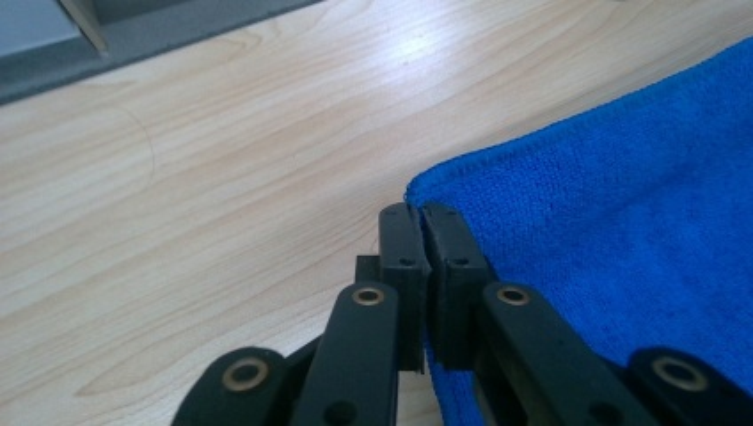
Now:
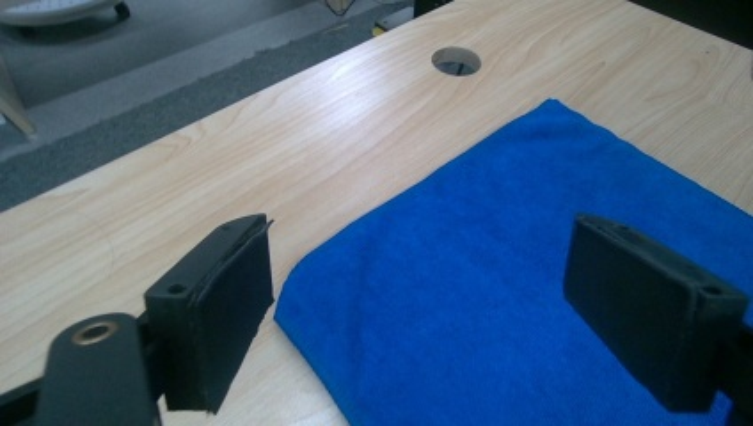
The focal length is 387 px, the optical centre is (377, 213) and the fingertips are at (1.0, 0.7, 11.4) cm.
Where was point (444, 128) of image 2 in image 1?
[592, 62]
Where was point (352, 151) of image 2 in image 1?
[466, 77]
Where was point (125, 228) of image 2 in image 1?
[172, 133]
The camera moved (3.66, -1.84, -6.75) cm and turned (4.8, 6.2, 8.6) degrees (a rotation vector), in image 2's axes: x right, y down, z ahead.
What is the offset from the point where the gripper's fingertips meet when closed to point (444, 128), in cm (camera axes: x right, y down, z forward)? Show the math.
In image 1: (592, 62)
Lens distortion: small
With the camera's turn undone = (592, 62) rotated by (-4.8, -6.2, -8.6) degrees = (515, 80)
Shift in x = 515 − 444 = 71 px
Pixels from centre = 515 − 377 = 138 px
Depth = (focal length × move right − pixels from centre × move ahead) ÷ shift = (387 × 3.66 − 138 × (-6.75)) ÷ 71 = (1416.42 − (-931.5)) ÷ 71 = 2347.92 ÷ 71 = 33.1 cm
Right of the camera = (x − centre x) × depth ÷ focal length = (444 − 377) × 33.1 ÷ 387 = 5.7 cm
Down from the camera = (y − centre y) × depth ÷ focal length = (128 − 213) × 33.1 ÷ 387 = -7.3 cm
Offset = (right, down, depth) − fingertips = (5.7, -7.3, 33.1) − (1.0, 0.7, 11.4) = (4.7, -8.0, 21.7) cm
Would the fingertips close on that exact spot? no
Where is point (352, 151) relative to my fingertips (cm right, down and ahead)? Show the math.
In image 1: (466, 77)
Lens distortion: small
With the camera's turn undone = (466, 77) rotated by (-4.8, -6.2, -8.6) degrees = (403, 106)
Shift in x = 403 − 352 = 51 px
Pixels from centre = 403 − 377 = 26 px
Depth = (focal length × move right − pixels from centre × move ahead) ÷ shift = (387 × 3.66 − 26 × (-6.75)) ÷ 51 = (1416.42 − (-175.5)) ÷ 51 = 1591.92 ÷ 51 = 31.2 cm
Right of the camera = (x − centre x) × depth ÷ focal length = (352 − 377) × 31.2 ÷ 387 = -2.0 cm
Down from the camera = (y − centre y) × depth ÷ focal length = (151 − 213) × 31.2 ÷ 387 = -5.0 cm
Offset = (right, down, depth) − fingertips = (-2.0, -5.0, 31.2) − (1.0, 0.7, 11.4) = (-3.0, -5.7, 19.8) cm
Would the fingertips close on that exact spot? no
